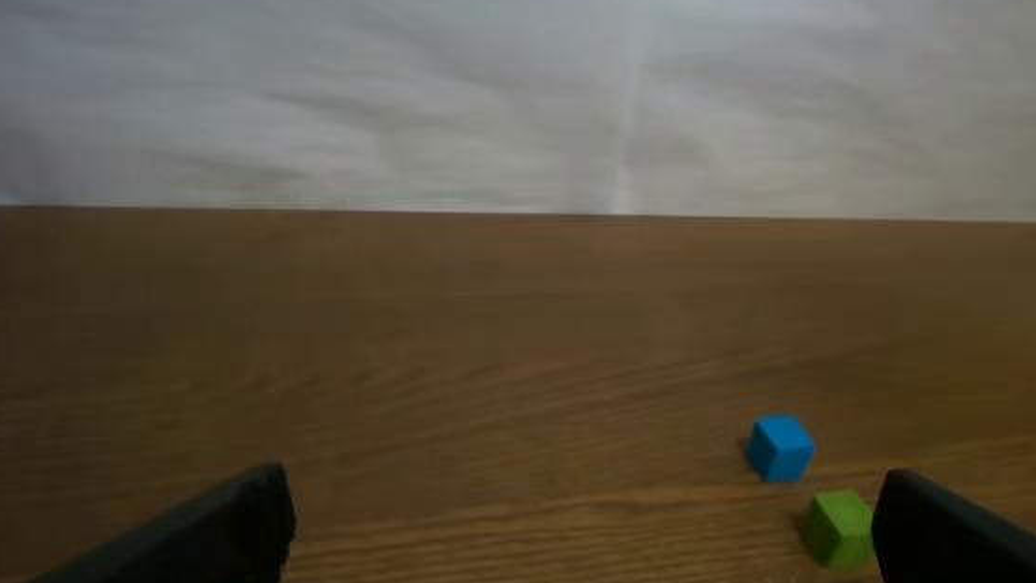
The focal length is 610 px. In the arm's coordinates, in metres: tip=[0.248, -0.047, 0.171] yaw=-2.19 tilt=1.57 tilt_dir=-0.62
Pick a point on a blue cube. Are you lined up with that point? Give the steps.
Blue cube: at (780, 447)
Going straight down, the gripper lands: below the picture
Gap right in the picture ≈ 0.128 m
Gap up in the picture ≈ 0.206 m
Picture right, in the arm's axes = (cos(yaw), sin(yaw)) = (cos(-2.19), sin(-2.19)) = (-0.580, -0.814)
Picture up, in the arm's axes = (-sin(yaw), cos(yaw)) = (0.814, -0.580)
Move = gap right * picture right + gap up * picture up = 0.128 * (-0.580, -0.814) + 0.206 * (0.814, -0.580) = (0.093, -0.224) m
Goal = tip + move = (0.248, -0.047) + (0.093, -0.224) = (0.341, -0.271) m
Distance to move = sqrt(0.093^2 + (-0.224)^2) = 0.243 m
Lined up (within 0.02 m)? 0.243 >= 0.02, so no
